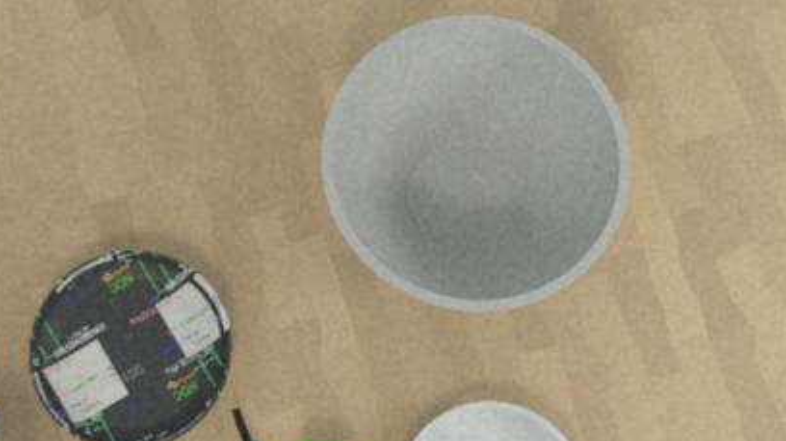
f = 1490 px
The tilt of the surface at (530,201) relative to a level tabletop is 54°.
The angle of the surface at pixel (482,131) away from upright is 36°.
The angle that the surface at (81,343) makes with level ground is 0°.
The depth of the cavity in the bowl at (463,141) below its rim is 6.9 centimetres.
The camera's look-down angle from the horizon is 75°.
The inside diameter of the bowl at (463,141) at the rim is 13.0 centimetres.
